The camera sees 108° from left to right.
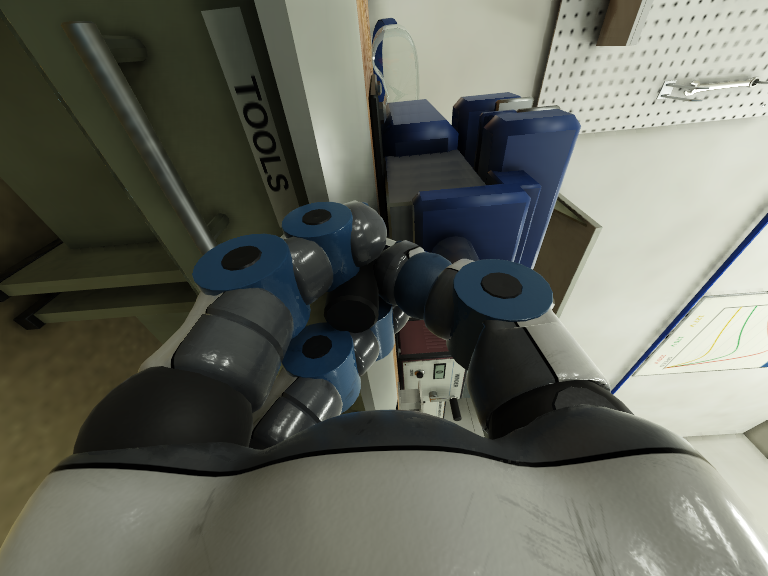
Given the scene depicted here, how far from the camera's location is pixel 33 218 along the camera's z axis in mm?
638

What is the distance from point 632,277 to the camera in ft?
3.63

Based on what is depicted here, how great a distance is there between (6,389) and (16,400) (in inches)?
1.23

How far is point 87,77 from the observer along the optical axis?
14.2cm

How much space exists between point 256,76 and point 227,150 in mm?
44

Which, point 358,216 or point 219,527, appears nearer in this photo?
point 219,527

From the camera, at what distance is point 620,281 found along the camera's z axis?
111.8 centimetres

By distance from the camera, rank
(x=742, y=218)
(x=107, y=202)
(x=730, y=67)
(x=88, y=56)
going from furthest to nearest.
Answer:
(x=742, y=218)
(x=730, y=67)
(x=107, y=202)
(x=88, y=56)

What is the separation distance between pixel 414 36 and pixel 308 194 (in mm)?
719

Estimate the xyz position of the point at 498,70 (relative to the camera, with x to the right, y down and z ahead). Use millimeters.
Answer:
(273, -519, 668)

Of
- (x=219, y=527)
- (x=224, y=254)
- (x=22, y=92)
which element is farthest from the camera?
(x=22, y=92)

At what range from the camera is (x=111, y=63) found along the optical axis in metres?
0.12

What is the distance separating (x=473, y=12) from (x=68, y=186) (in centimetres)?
90.0

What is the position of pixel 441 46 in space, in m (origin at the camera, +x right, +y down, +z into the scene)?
(0.131, -0.549, 0.636)

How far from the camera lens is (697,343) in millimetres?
1394

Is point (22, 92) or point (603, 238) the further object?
point (603, 238)

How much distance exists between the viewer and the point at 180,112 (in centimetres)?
15.2

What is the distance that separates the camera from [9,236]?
0.59m

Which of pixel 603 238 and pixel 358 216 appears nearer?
pixel 358 216

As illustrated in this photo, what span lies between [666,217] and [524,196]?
119.8cm

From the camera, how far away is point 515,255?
6.57 inches

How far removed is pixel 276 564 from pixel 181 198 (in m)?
0.18

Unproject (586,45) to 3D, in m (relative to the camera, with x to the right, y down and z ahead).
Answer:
(0.453, -0.542, 0.625)
